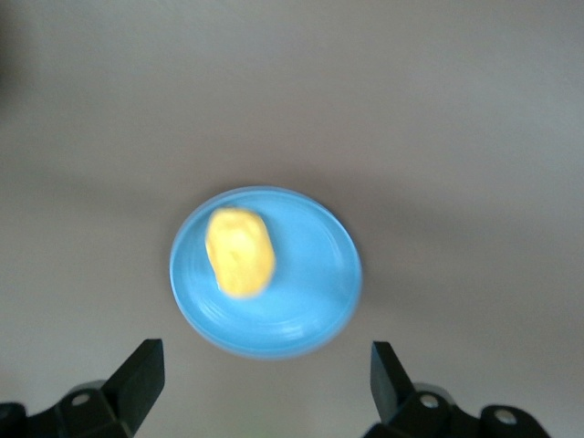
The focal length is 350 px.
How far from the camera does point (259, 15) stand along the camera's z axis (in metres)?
0.302

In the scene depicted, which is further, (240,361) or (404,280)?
(240,361)

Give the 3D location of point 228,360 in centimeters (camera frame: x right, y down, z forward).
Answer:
(-7.9, 16.9, 42.3)

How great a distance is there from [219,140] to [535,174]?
312mm

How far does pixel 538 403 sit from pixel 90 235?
57.0 cm

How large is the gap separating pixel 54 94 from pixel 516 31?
1.373 ft

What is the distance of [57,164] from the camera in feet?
1.130

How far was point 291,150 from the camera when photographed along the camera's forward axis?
0.340 meters

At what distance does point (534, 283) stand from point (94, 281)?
0.486 metres

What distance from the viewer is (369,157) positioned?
1.124 feet

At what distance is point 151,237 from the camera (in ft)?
1.216

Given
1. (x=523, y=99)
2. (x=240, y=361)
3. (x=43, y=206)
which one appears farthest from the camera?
(x=240, y=361)

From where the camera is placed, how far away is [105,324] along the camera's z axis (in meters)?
0.407

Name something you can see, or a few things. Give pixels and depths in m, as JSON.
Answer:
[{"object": "potato", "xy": [239, 253], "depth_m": 0.318}, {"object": "plate", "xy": [311, 302], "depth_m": 0.391}]

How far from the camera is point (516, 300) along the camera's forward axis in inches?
15.51

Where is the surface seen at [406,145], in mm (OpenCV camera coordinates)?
(108, -72, 339)

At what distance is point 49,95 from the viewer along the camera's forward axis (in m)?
0.323

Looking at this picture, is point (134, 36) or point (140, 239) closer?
point (134, 36)
